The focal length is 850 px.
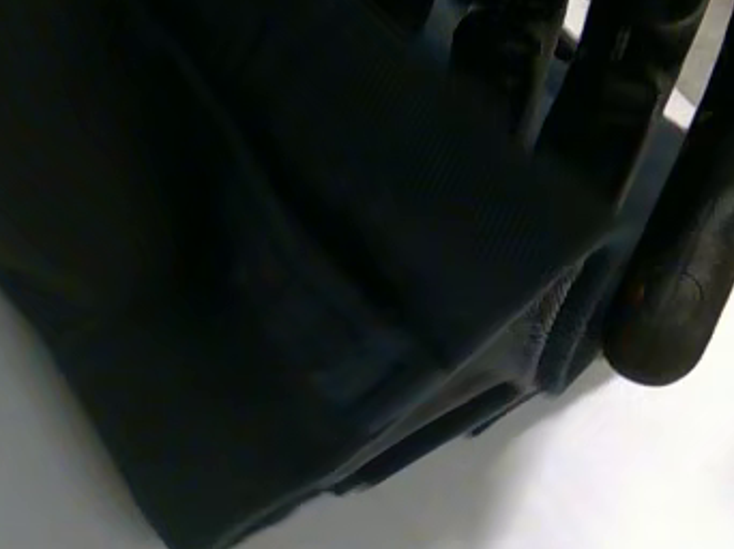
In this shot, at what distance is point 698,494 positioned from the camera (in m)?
0.221

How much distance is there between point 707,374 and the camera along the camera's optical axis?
0.282 metres

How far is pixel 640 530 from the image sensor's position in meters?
0.193

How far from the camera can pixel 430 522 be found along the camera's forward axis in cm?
15.5

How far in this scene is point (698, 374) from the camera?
278 millimetres

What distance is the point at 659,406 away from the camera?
0.802 ft

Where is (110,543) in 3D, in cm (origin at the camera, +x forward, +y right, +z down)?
(11.7, -3.6, 3.8)

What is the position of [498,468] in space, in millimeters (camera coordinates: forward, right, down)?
(179, 29, 42)

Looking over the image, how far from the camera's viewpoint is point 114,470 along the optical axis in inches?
4.96

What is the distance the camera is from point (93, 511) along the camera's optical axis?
0.390 ft

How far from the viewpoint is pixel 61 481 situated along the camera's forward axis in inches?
4.72
